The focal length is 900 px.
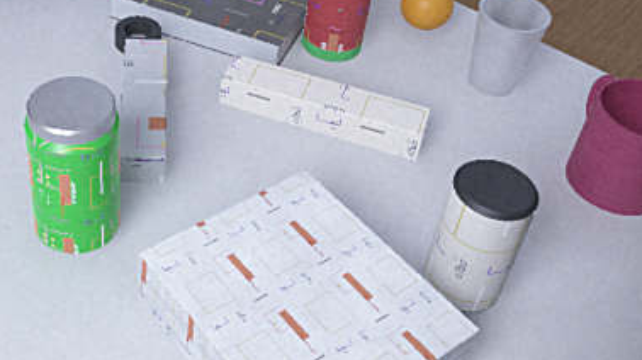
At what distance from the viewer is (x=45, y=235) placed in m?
0.76

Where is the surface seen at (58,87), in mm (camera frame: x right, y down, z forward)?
(-211, -74, 708)

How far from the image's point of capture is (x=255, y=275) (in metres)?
0.71

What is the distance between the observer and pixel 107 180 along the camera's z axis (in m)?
0.73

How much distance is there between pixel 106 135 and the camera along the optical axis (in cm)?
70.1

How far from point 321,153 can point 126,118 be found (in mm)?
198

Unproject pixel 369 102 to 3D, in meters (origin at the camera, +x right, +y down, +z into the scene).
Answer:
(0.048, -0.078, 0.923)

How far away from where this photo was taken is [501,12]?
1005 millimetres

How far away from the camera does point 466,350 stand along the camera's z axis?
0.72 m

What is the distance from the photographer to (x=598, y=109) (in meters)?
0.87

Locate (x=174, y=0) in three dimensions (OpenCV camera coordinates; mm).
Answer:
(-166, -204, 1007)

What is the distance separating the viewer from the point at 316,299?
0.71 meters

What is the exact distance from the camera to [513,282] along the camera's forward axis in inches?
32.74
